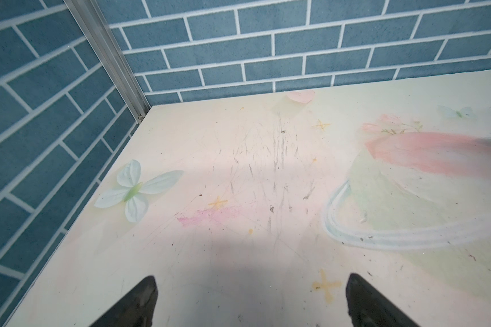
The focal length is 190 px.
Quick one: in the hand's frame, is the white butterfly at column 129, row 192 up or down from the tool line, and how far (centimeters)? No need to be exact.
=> Down 6 cm.
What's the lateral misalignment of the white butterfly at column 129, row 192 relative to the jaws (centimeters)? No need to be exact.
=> Left 17 cm.
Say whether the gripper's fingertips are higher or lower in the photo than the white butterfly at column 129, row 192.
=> Lower.
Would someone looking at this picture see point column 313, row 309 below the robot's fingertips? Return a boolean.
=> True.
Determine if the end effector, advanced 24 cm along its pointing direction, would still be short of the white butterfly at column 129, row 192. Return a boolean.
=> False
